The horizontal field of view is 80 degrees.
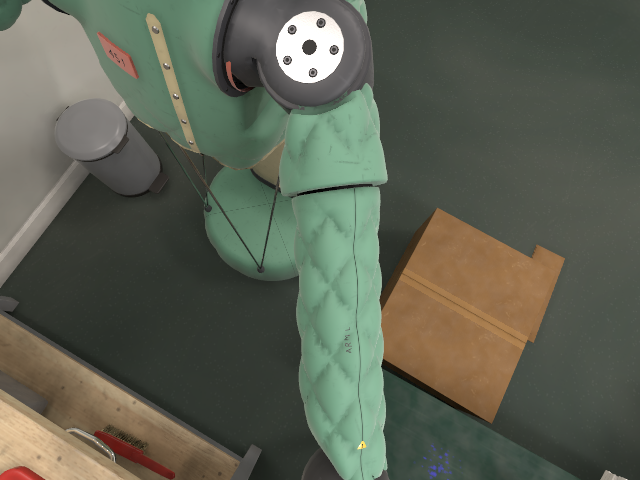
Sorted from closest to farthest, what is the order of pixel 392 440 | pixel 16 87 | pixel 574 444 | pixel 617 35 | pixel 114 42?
1. pixel 114 42
2. pixel 392 440
3. pixel 16 87
4. pixel 574 444
5. pixel 617 35

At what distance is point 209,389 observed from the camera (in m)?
1.480

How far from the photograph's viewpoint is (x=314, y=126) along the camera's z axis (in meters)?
0.427

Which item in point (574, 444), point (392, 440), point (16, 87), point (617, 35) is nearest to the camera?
point (392, 440)

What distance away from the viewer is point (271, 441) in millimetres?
1436

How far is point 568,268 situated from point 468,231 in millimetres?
625

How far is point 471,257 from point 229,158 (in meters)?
0.967

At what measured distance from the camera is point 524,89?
1874mm

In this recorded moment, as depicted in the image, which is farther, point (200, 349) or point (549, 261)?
point (549, 261)

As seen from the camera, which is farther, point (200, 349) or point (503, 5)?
point (503, 5)

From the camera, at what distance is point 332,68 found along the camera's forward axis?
41.4 cm

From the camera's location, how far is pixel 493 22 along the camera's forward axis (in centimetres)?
197.9

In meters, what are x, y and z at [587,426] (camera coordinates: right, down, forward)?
(1.029, 0.718, 1.473)

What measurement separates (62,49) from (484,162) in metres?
1.739

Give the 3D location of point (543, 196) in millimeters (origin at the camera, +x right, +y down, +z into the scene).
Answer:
(1007, -196, 1725)

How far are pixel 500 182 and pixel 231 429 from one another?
154.0 centimetres

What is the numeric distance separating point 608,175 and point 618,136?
22.1cm

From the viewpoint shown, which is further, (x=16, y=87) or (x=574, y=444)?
(x=574, y=444)

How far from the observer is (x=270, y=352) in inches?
59.88

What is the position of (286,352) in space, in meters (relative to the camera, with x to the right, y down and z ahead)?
(-0.133, 0.447, 1.522)

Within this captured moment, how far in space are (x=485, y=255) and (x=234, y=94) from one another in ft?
3.609

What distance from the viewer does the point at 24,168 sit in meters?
1.423

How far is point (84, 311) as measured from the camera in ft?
5.080
